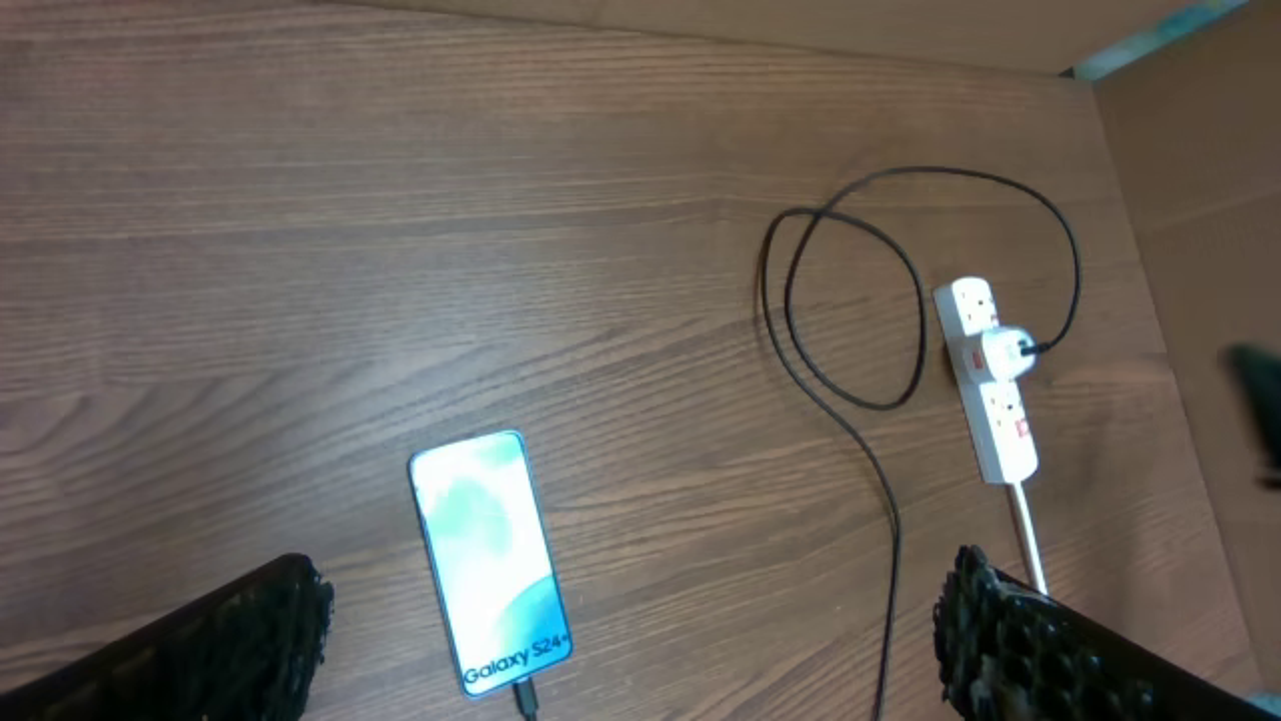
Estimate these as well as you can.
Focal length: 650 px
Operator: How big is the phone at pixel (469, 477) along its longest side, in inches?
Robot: 6.3 in
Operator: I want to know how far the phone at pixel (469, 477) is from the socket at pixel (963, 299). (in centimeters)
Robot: 50.7 cm
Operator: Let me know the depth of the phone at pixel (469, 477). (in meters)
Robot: 0.431 m
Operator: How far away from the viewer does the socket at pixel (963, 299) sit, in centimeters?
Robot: 64.8 cm
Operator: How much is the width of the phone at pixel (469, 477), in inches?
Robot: 2.9 in
